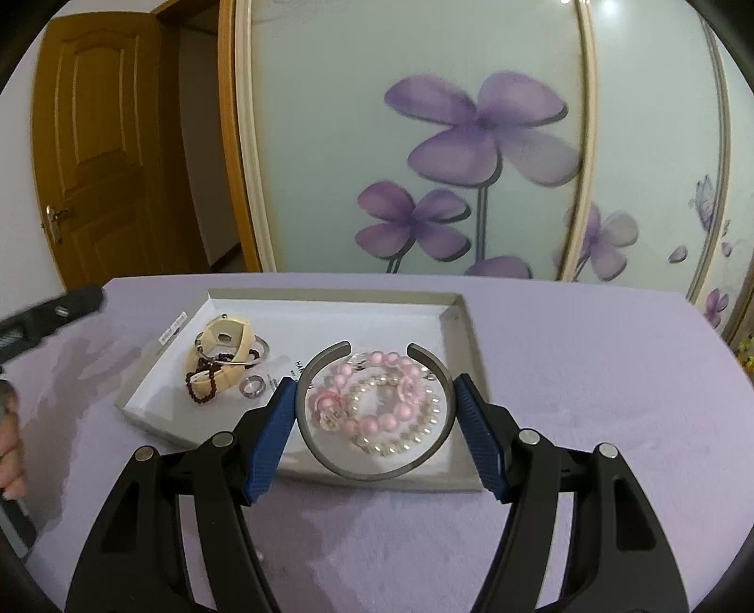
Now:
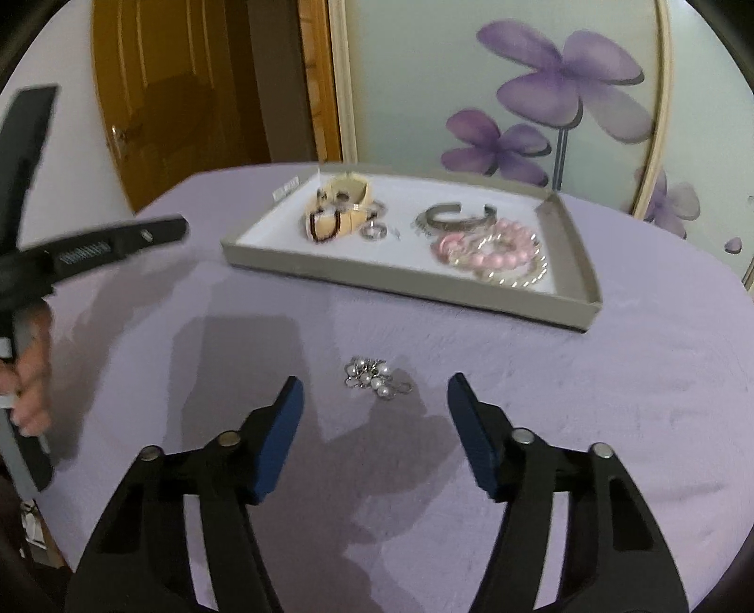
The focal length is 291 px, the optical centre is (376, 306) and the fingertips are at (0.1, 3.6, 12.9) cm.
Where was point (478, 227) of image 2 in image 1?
[360, 369]
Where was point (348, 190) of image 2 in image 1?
[228, 331]
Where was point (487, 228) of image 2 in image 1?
[370, 370]
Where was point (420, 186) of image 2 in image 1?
[307, 310]
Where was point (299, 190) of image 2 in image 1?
[188, 325]
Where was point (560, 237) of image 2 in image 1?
[464, 355]
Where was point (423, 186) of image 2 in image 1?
[311, 310]
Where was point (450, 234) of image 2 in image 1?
[327, 388]
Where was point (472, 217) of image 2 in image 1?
[358, 352]
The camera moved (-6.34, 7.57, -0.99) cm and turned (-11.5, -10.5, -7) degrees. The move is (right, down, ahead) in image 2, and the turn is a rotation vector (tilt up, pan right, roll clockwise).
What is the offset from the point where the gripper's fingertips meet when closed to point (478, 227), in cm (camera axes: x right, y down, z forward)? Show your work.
Same point in image 1: (360, 369)
Lens distortion: too large to triangulate
Estimated depth ≈ 23.1 cm
Right of the camera ≈ 8.7 cm
Down from the camera ≈ -6.7 cm
Offset = (right, down, depth) − fingertips = (8.7, -6.7, 23.1) − (0.1, 3.6, 12.9) = (8.6, -10.3, 10.2) cm
Between the fingers? no
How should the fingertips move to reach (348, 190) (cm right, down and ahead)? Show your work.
Same point in image 1: (228, 331)
Lens distortion: too large to triangulate
Estimated depth ≈ 27.8 cm
Right of the camera ≈ -2.8 cm
Down from the camera ≈ -11.7 cm
Offset = (right, down, depth) − fingertips = (-2.8, -11.7, 27.8) − (0.1, 3.6, 12.9) = (-2.9, -15.3, 14.9) cm
Between the fingers? no
